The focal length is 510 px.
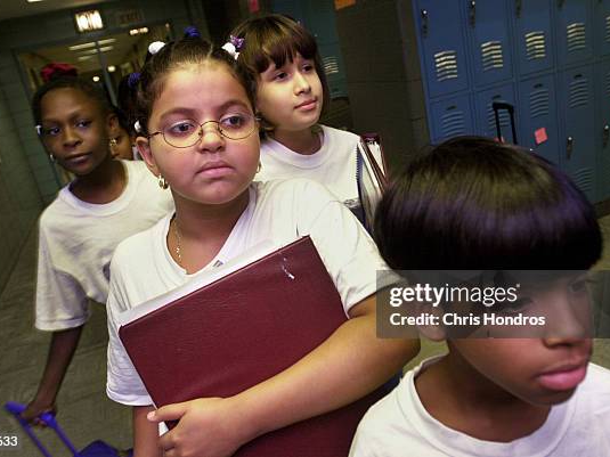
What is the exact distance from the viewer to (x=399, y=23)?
124 inches

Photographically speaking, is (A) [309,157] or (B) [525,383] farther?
(A) [309,157]

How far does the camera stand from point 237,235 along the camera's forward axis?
2.79 ft

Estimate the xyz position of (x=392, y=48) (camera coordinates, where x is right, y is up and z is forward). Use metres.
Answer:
(0.57, 1.16, 3.29)

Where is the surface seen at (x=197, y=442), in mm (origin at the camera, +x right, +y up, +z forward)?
(-136, -272, 650)

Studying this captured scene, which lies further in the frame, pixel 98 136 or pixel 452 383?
pixel 98 136

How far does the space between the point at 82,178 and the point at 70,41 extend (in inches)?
323

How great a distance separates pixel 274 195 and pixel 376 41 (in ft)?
9.57

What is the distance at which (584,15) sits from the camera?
3.55m

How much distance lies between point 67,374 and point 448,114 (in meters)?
2.96

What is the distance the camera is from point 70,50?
8701mm

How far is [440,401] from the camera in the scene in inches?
24.3

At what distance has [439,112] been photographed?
132 inches

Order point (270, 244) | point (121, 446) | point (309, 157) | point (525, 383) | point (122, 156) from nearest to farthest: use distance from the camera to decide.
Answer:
point (525, 383) → point (270, 244) → point (309, 157) → point (122, 156) → point (121, 446)

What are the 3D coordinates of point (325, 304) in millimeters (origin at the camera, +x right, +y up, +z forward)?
(29, -107, 713)

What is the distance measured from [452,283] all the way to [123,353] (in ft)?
1.96

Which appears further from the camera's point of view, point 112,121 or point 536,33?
point 536,33

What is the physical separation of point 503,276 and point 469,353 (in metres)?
0.11

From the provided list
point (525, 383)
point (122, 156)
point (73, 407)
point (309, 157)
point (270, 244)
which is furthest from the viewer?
point (73, 407)

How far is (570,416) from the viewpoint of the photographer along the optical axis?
58 cm

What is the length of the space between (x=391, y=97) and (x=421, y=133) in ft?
1.15

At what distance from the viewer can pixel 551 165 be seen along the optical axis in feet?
1.73

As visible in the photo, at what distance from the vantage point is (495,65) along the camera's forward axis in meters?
3.42
